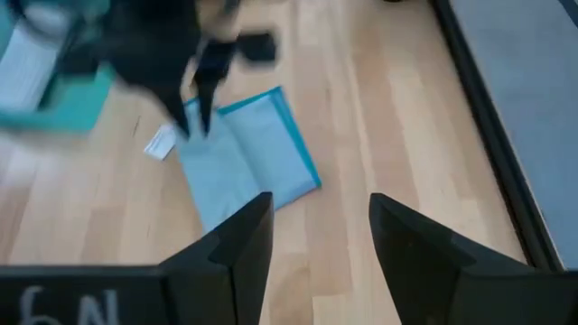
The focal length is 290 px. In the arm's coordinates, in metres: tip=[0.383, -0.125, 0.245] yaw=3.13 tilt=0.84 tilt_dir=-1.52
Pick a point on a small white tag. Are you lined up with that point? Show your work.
Small white tag: at (159, 147)
Spot straight below the gripper: (312, 282)
Offset right in the picture ≈ -0.213 m
Offset up in the picture ≈ 0.179 m
Picture right, in the arm's axes = (cos(yaw), sin(yaw)) = (cos(3.13), sin(3.13)) = (-1.000, 0.012)
Picture up, in the arm's axes = (-sin(yaw), cos(yaw)) = (-0.012, -1.000)
Move = offset right · picture right + offset up · picture up = -0.213 · (-1.000, 0.012) + 0.179 · (-0.012, -1.000) = (0.211, -0.182) m
Goal = tip + move = (0.383, -0.125) + (0.211, -0.182) = (0.594, -0.307) m
Length of the move = √(0.211² + (-0.182)²) = 0.279 m
Lined up (within 0.02 m)? 0.279 ≥ 0.02, so no
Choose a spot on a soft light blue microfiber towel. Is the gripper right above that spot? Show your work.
Soft light blue microfiber towel: at (249, 161)
Spot straight below the gripper: (312, 282)
Offset right in the picture ≈ -0.081 m
Offset up in the picture ≈ 0.153 m
Picture right, in the arm's axes = (cos(yaw), sin(yaw)) = (cos(3.13), sin(3.13)) = (-1.000, 0.012)
Picture up, in the arm's axes = (-sin(yaw), cos(yaw)) = (-0.012, -1.000)
Move = offset right · picture right + offset up · picture up = -0.081 · (-1.000, 0.012) + 0.153 · (-0.012, -1.000) = (0.079, -0.154) m
Goal = tip + move = (0.383, -0.125) + (0.079, -0.154) = (0.462, -0.279) m
Length of the move = √(0.079² + (-0.154)²) = 0.173 m
Lined up (within 0.02 m)? 0.173 ≥ 0.02, so no
